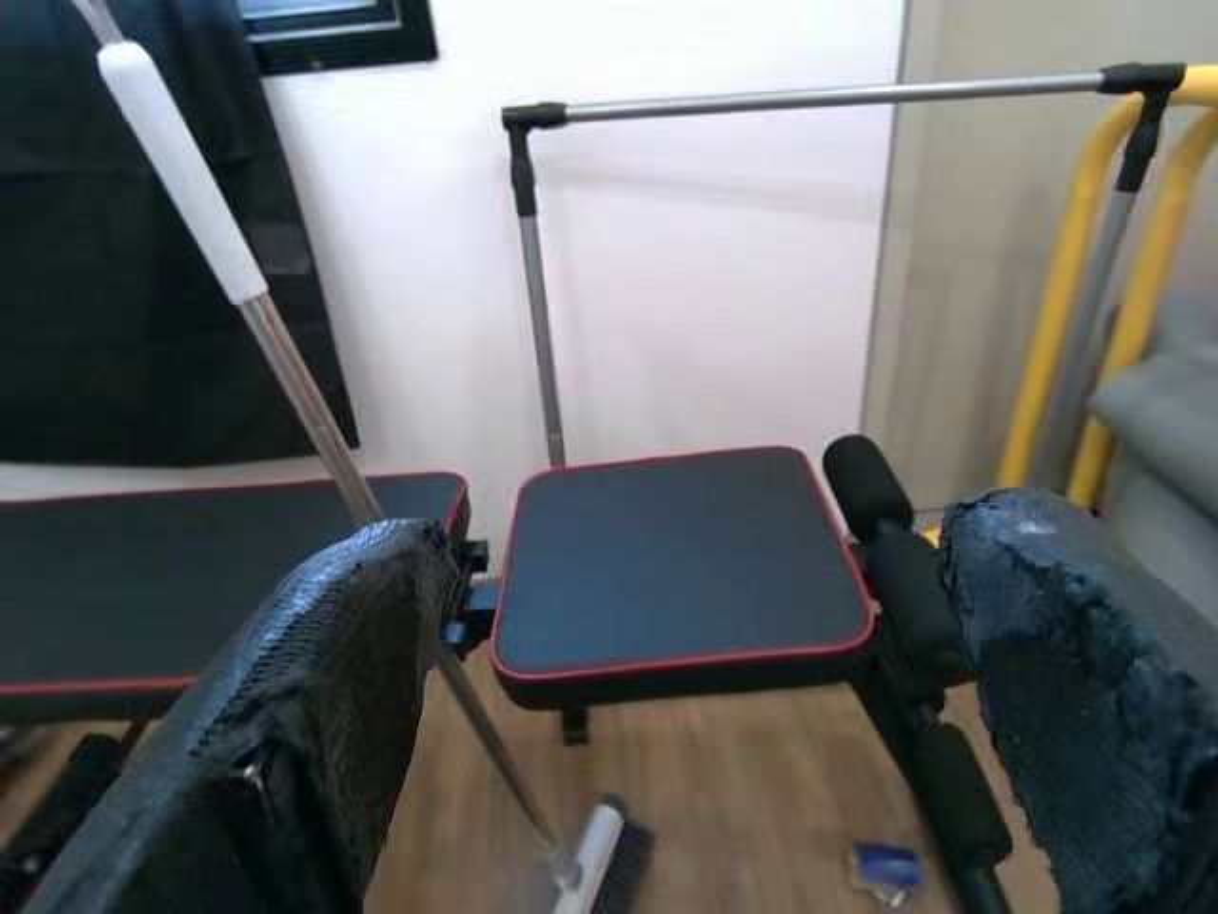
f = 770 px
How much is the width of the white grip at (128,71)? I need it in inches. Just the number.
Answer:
0.9
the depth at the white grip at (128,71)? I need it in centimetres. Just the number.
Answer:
34.8
